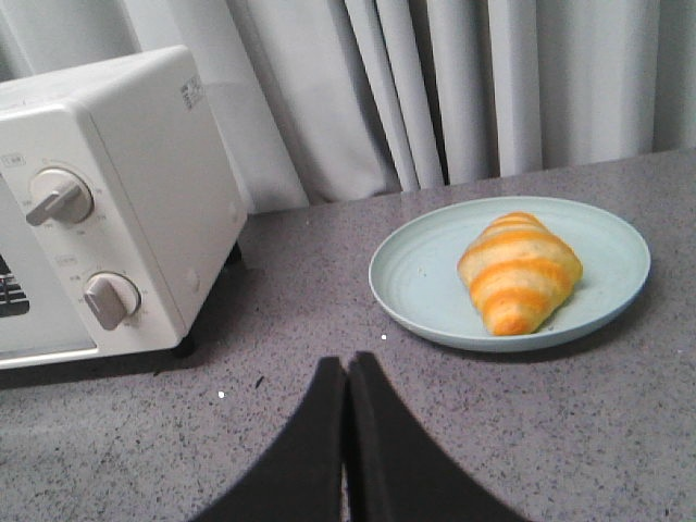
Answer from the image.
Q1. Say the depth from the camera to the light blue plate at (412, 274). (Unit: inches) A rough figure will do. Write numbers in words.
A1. eighteen inches

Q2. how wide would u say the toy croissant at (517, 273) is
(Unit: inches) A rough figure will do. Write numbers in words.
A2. three inches

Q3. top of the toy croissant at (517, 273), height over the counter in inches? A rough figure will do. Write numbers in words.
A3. two inches

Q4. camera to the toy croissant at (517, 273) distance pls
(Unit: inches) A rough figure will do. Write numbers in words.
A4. fourteen inches

